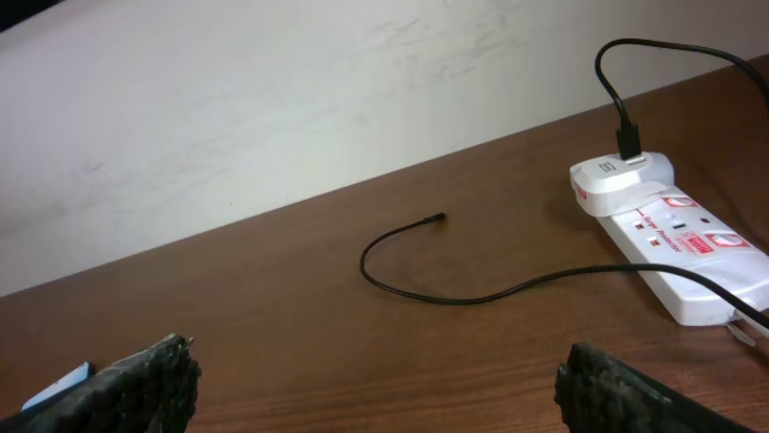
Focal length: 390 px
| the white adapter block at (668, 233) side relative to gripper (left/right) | right |
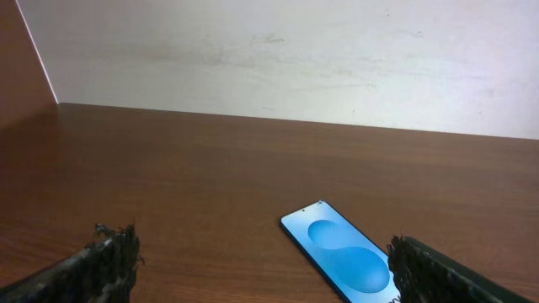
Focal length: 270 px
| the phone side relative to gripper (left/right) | right |
